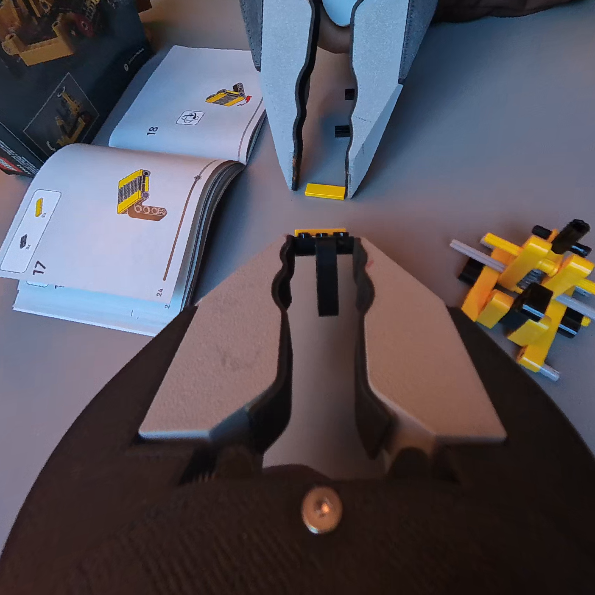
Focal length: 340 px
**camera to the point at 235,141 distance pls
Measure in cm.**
About 22.2cm from the camera.

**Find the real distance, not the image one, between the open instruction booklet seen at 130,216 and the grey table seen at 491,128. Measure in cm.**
Estimated: 22.5cm.

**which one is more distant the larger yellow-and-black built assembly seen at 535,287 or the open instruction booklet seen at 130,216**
It's the open instruction booklet.

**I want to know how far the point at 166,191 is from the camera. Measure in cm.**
Roughly 18.0cm.

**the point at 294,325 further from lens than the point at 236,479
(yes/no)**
Yes.

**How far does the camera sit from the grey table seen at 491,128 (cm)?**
The camera is 20.5cm from the grey table seen at 491,128.

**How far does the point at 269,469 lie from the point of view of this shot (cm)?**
Roughly 15.4cm.

